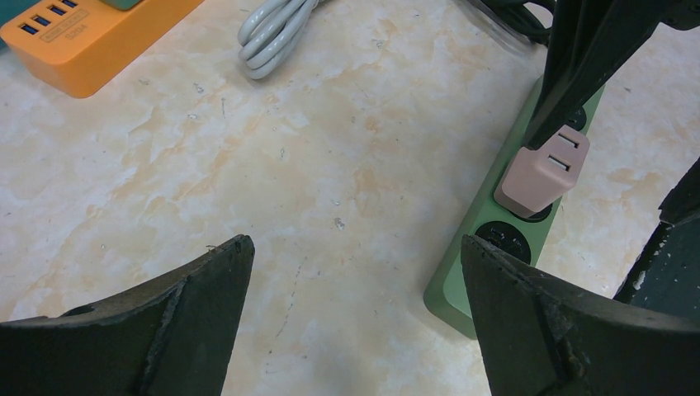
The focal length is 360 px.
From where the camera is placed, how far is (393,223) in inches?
9.52

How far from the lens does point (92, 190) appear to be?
217 mm

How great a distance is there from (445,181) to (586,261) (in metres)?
0.12

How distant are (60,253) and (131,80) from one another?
0.13 m

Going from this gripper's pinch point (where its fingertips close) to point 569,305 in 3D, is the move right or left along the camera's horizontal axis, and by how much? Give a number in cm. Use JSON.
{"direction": "right", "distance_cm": 4.7}

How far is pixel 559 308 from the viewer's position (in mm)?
77

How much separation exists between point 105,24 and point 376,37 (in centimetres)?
20.3

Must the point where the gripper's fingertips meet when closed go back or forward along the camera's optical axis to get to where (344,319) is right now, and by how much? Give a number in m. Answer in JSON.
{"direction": "forward", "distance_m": 0.062}

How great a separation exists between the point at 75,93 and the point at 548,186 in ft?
0.99

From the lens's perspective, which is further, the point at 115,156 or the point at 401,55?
the point at 401,55

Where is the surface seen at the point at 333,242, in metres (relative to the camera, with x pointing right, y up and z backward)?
(-0.015, -0.028, -0.229)

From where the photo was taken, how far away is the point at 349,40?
0.31 m

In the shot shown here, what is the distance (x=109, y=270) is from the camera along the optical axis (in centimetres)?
20.0

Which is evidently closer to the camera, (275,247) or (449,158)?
(275,247)

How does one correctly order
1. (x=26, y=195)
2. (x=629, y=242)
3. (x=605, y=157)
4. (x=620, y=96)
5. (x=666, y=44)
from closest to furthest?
(x=26, y=195) < (x=629, y=242) < (x=605, y=157) < (x=620, y=96) < (x=666, y=44)

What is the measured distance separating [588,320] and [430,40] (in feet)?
1.01

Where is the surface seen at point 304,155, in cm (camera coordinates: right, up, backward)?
(-3.6, 3.0, -25.2)

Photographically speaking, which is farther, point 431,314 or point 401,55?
point 401,55

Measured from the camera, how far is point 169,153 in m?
0.24

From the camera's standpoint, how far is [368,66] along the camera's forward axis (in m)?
0.30

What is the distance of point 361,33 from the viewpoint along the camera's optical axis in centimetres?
31.2

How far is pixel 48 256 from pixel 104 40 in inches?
5.55

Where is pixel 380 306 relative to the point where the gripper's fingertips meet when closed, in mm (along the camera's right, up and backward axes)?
(15, -47, -68)

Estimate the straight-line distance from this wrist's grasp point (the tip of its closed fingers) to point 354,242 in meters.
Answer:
0.08

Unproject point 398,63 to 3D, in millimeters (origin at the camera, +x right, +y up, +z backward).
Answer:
(36, 116, -305)

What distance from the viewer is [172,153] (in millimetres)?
236

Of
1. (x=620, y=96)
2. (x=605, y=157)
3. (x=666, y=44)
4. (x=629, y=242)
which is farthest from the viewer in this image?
(x=666, y=44)
